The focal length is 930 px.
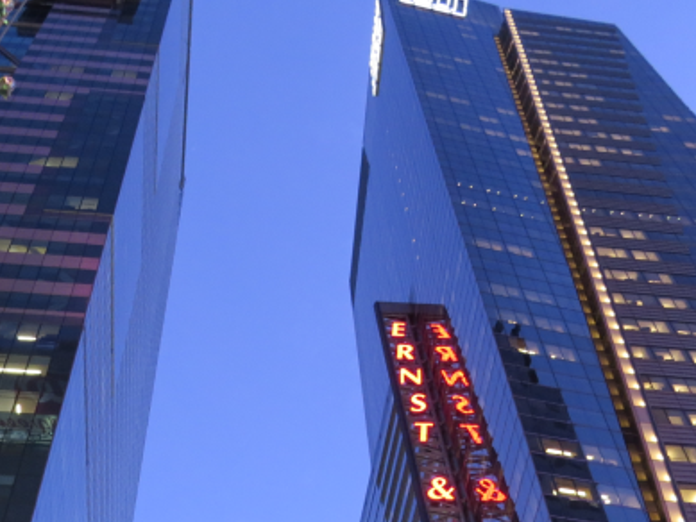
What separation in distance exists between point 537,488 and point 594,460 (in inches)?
278

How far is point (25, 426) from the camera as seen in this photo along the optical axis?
60.0m

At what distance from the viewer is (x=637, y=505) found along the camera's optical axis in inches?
2768

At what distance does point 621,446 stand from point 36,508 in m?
46.9

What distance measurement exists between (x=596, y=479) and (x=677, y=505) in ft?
23.9

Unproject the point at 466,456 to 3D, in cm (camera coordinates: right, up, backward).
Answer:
(978, -1638, -7609)

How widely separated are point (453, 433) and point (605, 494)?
44.4 ft

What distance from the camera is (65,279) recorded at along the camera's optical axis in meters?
75.7

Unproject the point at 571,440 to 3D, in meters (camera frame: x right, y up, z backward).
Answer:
(17.99, -14.62, -74.31)

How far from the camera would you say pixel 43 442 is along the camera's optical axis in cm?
5925

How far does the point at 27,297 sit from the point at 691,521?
55.0 meters

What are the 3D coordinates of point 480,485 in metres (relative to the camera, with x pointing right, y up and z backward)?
(10.39, -17.76, -71.89)

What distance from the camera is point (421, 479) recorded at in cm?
7145

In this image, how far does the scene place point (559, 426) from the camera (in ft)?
247

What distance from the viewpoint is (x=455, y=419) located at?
78.3 m

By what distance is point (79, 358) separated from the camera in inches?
2763

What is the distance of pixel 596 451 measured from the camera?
74.2m

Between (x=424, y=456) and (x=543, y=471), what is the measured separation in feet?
31.5
